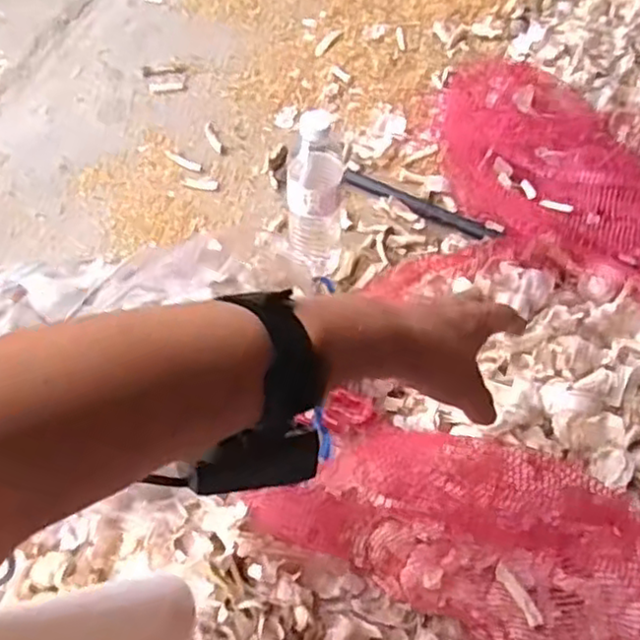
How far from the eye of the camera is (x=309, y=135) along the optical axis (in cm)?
68.1

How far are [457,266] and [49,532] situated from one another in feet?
1.652

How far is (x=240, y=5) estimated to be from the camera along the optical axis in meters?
1.124

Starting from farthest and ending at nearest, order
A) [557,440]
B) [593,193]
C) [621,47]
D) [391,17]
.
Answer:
[391,17] > [621,47] > [593,193] > [557,440]

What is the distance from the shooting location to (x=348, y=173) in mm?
927

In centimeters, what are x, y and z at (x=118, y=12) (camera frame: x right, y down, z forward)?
(-33.3, -50.9, 112.5)

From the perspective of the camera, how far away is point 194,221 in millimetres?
902

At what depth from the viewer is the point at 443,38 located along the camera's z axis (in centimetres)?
102.0

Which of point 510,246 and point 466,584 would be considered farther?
point 510,246

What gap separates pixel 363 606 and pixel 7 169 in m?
0.761

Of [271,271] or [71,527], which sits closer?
[71,527]

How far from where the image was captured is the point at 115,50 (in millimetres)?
1081

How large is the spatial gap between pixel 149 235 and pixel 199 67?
1.077ft

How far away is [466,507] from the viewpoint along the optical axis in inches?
24.63

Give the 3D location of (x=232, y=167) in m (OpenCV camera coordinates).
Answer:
(-0.121, -0.211, 0.944)

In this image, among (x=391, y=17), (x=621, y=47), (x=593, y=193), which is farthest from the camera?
(x=391, y=17)

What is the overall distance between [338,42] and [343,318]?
2.725 feet

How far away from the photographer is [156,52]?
1.074 meters

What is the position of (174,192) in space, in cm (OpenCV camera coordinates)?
(-19.8, -17.4, 92.6)

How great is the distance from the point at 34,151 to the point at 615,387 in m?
0.828

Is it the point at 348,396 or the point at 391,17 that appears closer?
the point at 348,396

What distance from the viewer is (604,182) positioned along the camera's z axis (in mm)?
756

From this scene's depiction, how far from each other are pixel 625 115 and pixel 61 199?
775 millimetres
